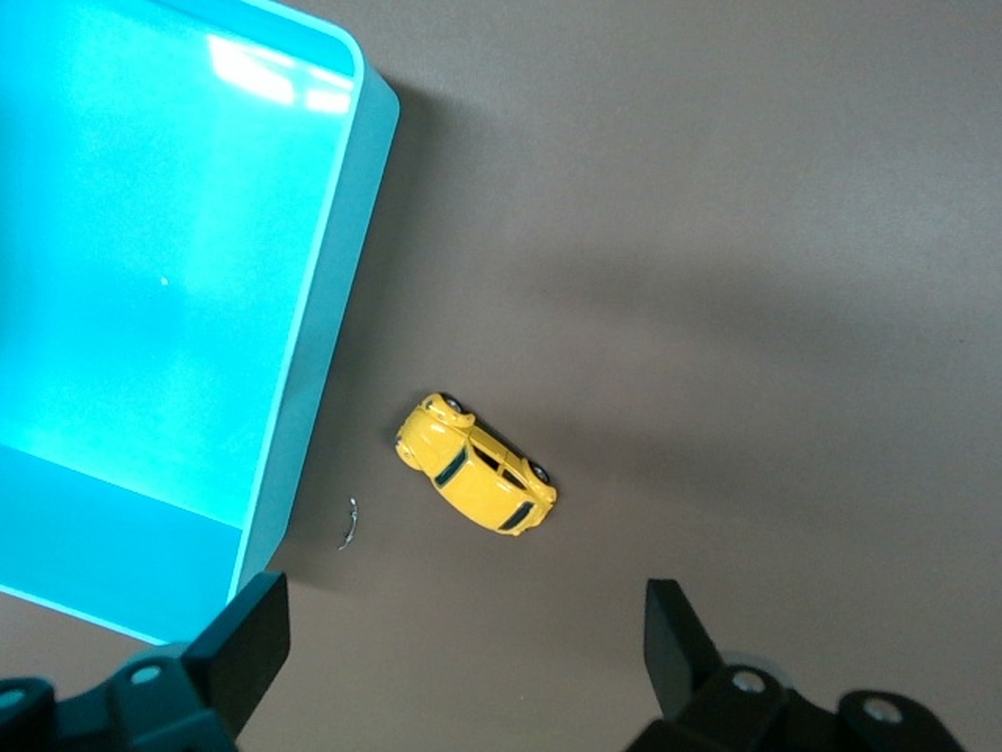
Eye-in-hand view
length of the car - 10.3 centimeters
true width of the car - 4.8 centimeters
